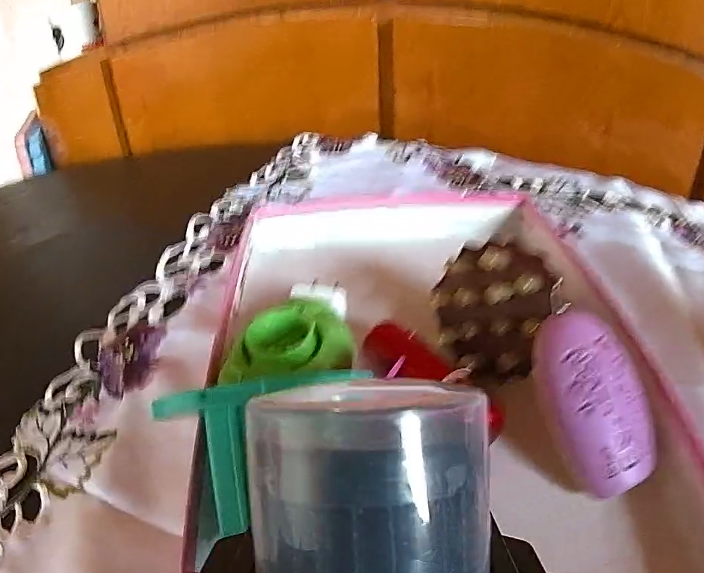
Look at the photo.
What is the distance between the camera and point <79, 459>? Maybe 182 mm.
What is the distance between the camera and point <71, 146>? Maybe 648 mm.
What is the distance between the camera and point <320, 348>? Maybe 175 mm.
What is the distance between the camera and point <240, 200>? Maybe 380 mm.
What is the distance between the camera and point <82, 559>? Maybe 140 mm.
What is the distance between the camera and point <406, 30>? Maybe 437 mm.
